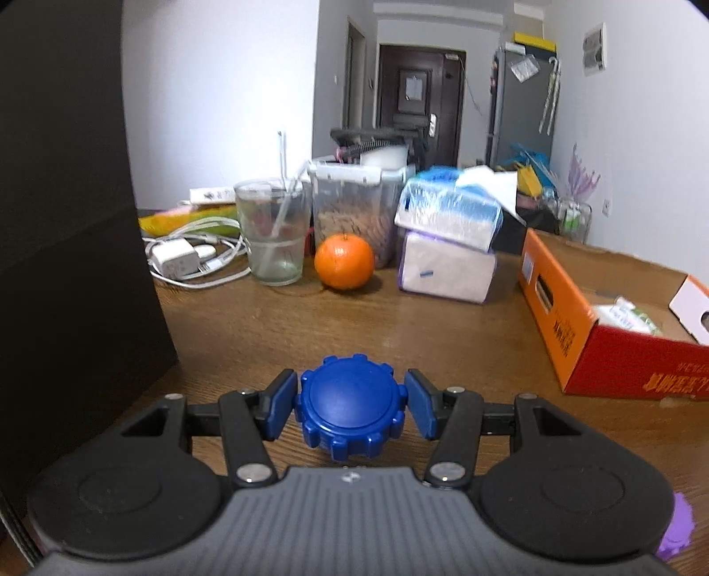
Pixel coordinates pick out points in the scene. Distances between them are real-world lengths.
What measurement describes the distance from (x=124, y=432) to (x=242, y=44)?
3075mm

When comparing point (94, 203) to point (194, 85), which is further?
point (194, 85)

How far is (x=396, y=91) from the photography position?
3941 millimetres

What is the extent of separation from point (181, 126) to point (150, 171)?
0.681m

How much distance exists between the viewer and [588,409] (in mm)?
209

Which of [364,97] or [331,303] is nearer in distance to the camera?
[331,303]

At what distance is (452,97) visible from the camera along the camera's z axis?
3.798m

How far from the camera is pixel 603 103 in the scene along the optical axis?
4.346ft

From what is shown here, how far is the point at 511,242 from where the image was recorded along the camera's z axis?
1.360 metres

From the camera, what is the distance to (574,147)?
1.846 metres

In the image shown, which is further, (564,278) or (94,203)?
(564,278)

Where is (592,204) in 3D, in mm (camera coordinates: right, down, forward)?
(1475, -558, 1591)

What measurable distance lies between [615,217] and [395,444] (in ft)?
5.998

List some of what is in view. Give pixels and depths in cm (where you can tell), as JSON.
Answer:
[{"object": "glass", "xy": [275, 231]}, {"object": "black panel", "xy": [67, 222]}, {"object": "blue ridged cap", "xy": [350, 414], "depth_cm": 12.6}, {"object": "wooden table", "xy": [399, 324], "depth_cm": 31.2}, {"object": "box", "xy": [621, 355], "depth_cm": 19.3}, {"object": "charger", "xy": [177, 259], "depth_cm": 35.6}]

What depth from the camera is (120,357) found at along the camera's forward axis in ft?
0.608

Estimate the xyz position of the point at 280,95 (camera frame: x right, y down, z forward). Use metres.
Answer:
(-0.578, -1.605, 2.271)

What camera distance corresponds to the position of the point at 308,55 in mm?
2073

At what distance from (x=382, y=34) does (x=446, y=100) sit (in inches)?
52.22
